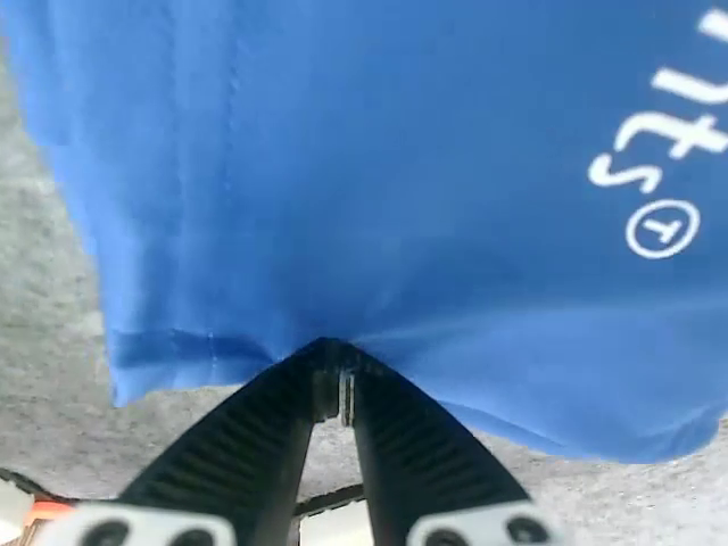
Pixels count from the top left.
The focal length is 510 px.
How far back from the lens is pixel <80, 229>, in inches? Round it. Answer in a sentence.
Pixel <80, 229> is at a depth of 5 inches.

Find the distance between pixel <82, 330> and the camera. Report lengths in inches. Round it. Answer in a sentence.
Measured from the camera, pixel <82, 330> is 6 inches away.

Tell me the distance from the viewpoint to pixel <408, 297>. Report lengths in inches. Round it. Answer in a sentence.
The distance between the camera and pixel <408, 297> comes out to 5 inches.

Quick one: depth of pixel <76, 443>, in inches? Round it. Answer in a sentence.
The camera is separated from pixel <76, 443> by 8 inches.

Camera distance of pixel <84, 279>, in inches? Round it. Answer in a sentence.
The camera sees pixel <84, 279> at a depth of 5 inches.

